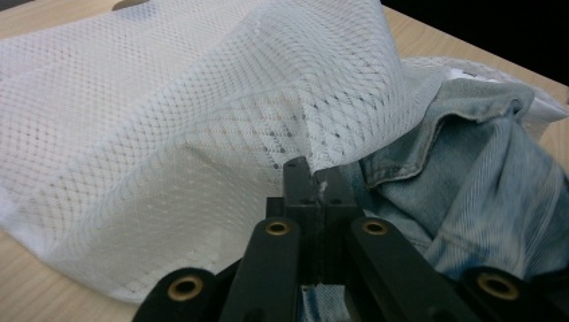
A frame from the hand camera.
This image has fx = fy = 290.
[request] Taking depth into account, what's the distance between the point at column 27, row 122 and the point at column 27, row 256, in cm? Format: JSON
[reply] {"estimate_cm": 11.1}
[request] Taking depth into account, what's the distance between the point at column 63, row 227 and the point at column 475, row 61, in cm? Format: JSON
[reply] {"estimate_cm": 46.5}
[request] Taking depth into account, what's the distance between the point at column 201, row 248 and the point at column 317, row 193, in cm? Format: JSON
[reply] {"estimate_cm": 10.8}
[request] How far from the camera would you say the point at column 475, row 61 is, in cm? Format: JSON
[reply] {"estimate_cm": 37.4}
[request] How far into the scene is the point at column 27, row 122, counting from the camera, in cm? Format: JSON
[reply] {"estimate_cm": 22.7}
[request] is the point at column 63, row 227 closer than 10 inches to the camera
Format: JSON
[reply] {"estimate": true}
